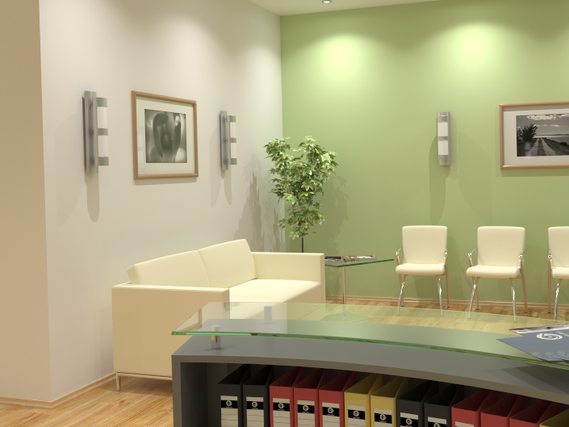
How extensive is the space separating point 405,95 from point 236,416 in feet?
21.3

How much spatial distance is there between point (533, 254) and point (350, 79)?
2798mm

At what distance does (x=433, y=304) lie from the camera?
7892 millimetres

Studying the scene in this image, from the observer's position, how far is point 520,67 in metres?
7.42

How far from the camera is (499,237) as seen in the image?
7414mm

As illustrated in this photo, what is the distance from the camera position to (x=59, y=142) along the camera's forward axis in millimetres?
4874

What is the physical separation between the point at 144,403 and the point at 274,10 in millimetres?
4868

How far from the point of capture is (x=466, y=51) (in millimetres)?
7624

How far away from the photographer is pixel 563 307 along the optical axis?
292 inches

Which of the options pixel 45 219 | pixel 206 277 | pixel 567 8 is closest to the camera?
pixel 45 219

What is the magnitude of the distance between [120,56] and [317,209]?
11.6ft

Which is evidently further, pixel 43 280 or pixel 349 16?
pixel 349 16

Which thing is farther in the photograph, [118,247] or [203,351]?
[118,247]

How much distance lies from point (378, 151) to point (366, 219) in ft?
2.62

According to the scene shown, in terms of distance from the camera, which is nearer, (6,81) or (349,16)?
(6,81)

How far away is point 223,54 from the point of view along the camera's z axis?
23.2 feet

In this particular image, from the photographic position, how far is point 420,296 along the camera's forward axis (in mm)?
7997

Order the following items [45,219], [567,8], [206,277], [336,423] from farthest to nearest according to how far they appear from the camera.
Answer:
[567,8] → [206,277] → [45,219] → [336,423]

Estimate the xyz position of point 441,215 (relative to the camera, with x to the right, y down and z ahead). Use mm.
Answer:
(1732, 27, 7850)

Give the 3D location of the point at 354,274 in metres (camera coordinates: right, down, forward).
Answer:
(0.81, 0.71, 8.28)

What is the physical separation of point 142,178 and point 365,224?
10.5 ft

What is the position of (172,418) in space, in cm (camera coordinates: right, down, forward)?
(-70, 127, 456)

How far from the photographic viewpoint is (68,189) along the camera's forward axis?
16.3 feet
